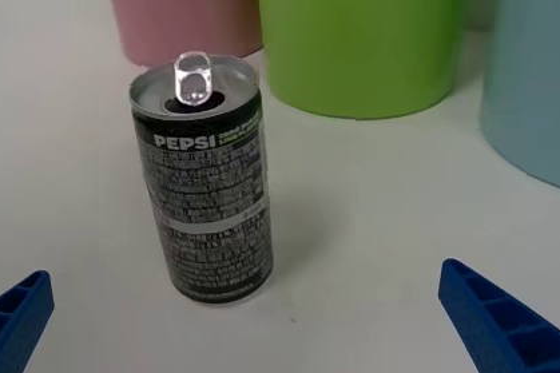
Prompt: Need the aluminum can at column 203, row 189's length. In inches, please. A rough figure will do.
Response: About 5 inches.

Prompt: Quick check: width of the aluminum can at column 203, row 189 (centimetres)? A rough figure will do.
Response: Something like 5 centimetres.

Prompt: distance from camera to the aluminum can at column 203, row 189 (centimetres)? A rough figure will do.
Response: The aluminum can at column 203, row 189 sits about 20 centimetres away.

